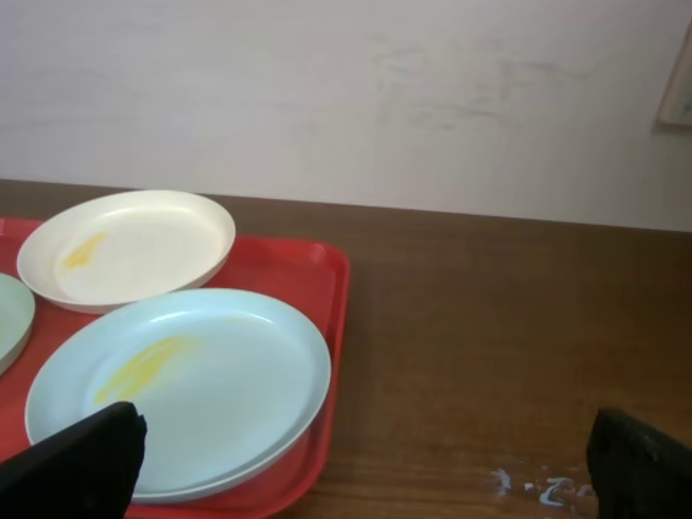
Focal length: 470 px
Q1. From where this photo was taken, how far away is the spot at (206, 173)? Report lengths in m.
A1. The depth of the spot at (206, 173) is 0.62 meters.

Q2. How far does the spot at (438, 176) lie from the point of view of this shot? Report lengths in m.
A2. In this image, the depth of the spot at (438, 176) is roughly 0.59 meters.

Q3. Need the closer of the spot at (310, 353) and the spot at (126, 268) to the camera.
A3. Of the spot at (310, 353) and the spot at (126, 268), nearest the camera position is the spot at (310, 353).

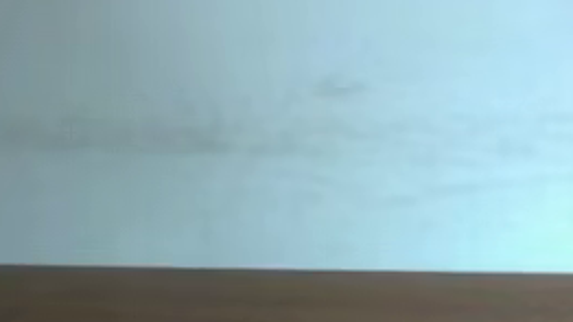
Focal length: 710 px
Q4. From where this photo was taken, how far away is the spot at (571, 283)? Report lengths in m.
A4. The depth of the spot at (571, 283) is 0.62 meters.

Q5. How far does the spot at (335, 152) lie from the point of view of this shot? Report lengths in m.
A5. In this image, the depth of the spot at (335, 152) is roughly 0.64 meters.

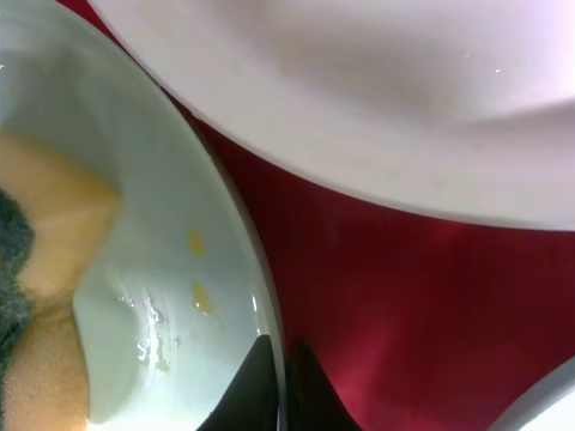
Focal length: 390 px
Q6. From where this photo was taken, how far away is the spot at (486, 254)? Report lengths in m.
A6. The depth of the spot at (486, 254) is 0.08 meters.

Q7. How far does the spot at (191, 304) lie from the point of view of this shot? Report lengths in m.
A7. In this image, the depth of the spot at (191, 304) is roughly 0.11 meters.

